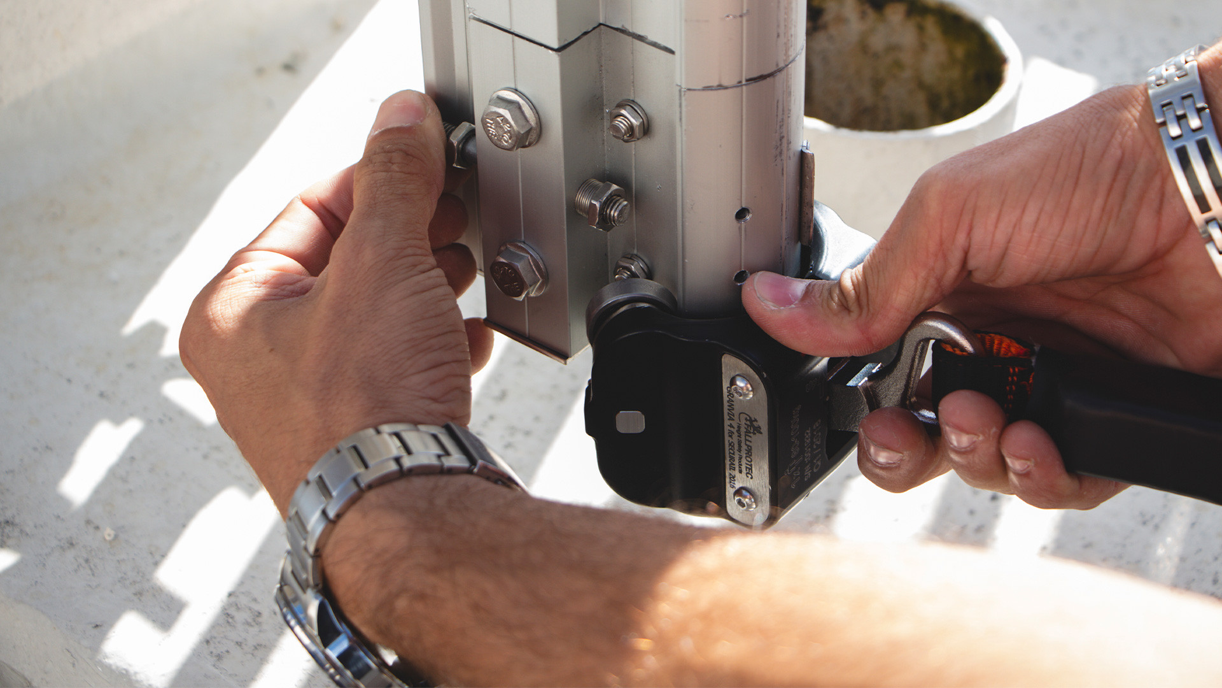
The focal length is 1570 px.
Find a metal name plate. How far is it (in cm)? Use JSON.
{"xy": [746, 442], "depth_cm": 49.6}
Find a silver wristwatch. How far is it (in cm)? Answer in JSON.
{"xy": [340, 496], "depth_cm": 44.1}
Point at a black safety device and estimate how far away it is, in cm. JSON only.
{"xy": [708, 415], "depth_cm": 49.7}
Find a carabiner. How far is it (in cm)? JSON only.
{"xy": [895, 374], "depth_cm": 50.5}
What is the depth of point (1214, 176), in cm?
48.5
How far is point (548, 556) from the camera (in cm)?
41.4
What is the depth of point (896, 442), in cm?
51.8
